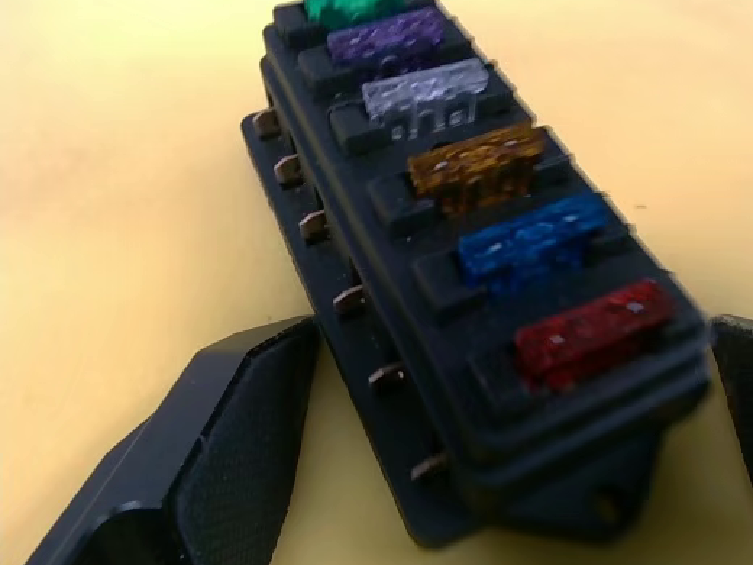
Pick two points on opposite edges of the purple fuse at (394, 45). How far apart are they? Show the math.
True size ≈ 2.1 cm
Endpoints: (333, 61), (442, 33)
Size in pixels = √((442 - 333)² + (61 - 33)²) = 113 px
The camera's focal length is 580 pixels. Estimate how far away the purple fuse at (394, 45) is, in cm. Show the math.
Depth = focal length · true size / size in pixels = 580 · 2.1 / 113 = 10.8 cm
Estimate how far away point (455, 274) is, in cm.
7.9
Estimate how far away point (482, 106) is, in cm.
10.3
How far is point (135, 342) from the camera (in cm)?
10.2
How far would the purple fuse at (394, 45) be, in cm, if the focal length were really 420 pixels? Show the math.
Depth = focal length · true size / size in pixels = 420 · 2.1 / 113 = 7.8 cm
